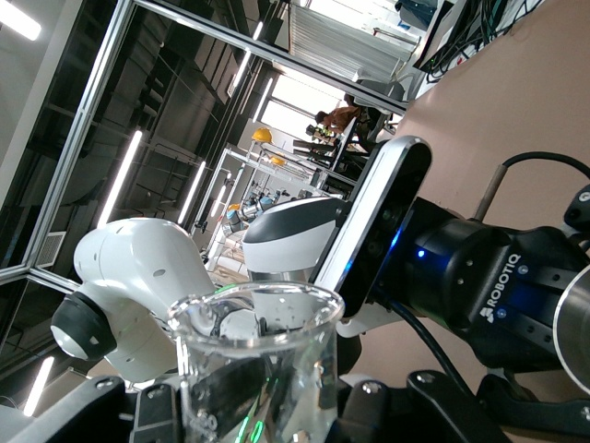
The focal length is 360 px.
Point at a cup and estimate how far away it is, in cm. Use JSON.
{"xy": [256, 341], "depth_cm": 9.1}
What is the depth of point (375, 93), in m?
1.362
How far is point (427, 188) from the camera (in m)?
0.830
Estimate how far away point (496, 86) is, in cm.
69.5
